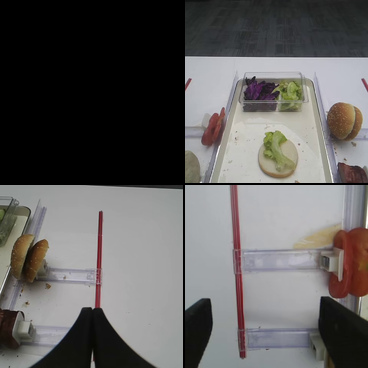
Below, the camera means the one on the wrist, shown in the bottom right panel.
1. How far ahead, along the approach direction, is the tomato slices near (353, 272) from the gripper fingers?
5.1in ahead.
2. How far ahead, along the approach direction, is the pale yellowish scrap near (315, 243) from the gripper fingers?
7.0in ahead.
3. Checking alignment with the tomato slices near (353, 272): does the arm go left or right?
It's right for the tomato slices near (353, 272).
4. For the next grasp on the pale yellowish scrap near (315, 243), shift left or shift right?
Should be right.
